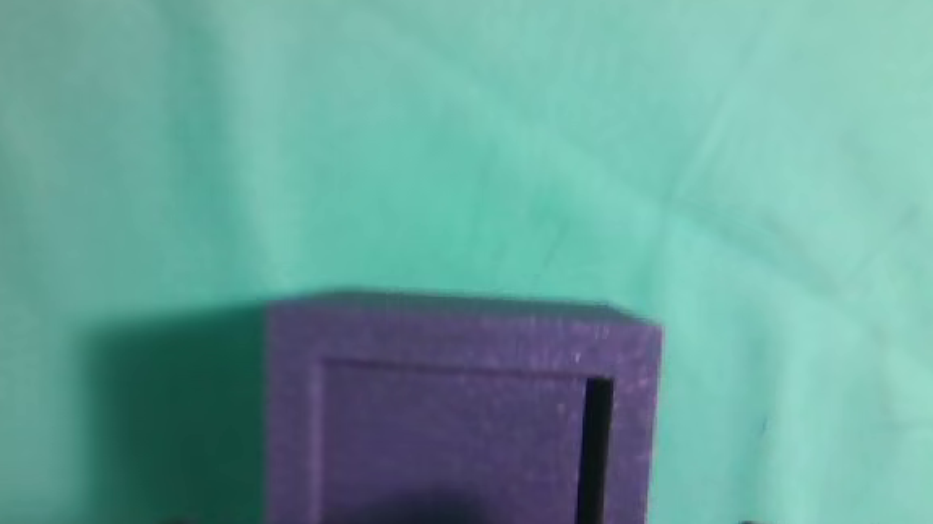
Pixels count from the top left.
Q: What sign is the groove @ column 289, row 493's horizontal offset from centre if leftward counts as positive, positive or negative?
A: Positive
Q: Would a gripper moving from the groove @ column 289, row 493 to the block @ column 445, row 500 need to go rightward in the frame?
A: Yes
